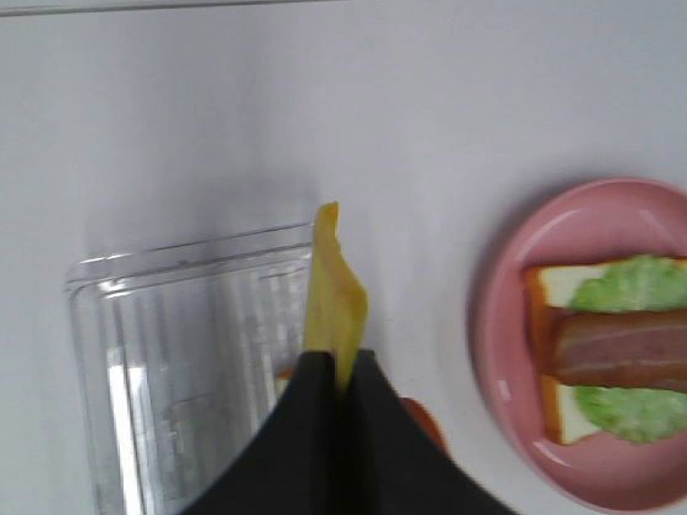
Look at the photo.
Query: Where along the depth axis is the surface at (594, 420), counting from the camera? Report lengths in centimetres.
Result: 38.3 cm
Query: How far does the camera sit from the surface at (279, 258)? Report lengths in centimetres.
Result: 36.4 cm
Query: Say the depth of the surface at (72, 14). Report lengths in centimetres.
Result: 33.8 cm
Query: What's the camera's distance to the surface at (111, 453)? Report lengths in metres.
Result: 0.337 m
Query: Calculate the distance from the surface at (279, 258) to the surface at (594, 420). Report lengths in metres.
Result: 0.217 m
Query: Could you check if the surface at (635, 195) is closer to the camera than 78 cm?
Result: yes
